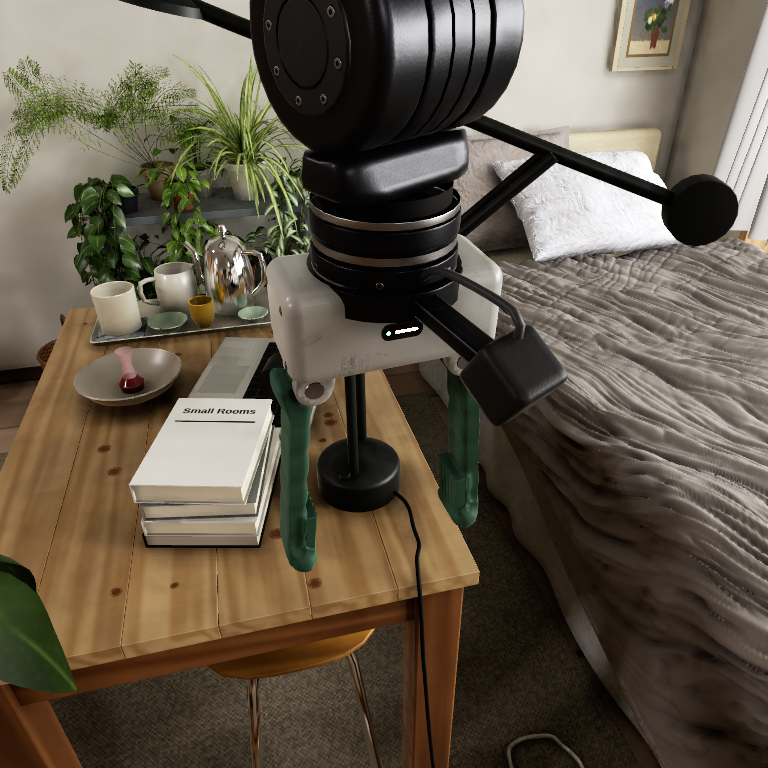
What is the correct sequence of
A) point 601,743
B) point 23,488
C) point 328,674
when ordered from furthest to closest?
point 328,674, point 601,743, point 23,488

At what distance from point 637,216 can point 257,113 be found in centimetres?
136.6

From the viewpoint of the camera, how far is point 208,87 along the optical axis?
1.943m

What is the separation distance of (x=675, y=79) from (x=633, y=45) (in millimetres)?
277

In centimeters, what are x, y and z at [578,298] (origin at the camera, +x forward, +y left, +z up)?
(181.6, -56.8, 25.0)

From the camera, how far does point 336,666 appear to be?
4.675 ft

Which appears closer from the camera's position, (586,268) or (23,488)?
(23,488)

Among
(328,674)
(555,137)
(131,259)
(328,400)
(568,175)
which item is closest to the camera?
(328,400)

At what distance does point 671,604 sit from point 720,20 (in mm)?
2300

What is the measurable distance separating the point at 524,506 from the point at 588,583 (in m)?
0.425

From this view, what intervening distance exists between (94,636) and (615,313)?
4.920 ft

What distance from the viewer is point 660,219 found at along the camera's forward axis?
2.080m

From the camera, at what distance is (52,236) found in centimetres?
226.6

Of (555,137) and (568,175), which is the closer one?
(568,175)

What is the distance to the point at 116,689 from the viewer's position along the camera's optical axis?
1.383m

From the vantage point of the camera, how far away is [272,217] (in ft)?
7.948

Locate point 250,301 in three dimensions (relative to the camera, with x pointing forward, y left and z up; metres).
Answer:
(1.301, 0.280, 0.173)

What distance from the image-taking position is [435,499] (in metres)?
0.825

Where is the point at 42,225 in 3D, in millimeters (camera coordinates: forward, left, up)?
(2239, 1230, 571)

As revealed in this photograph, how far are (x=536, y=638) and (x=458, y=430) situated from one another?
4.330ft

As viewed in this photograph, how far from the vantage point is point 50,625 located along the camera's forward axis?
1.005 ft

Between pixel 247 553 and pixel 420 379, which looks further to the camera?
pixel 420 379

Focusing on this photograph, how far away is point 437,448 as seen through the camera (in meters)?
2.108
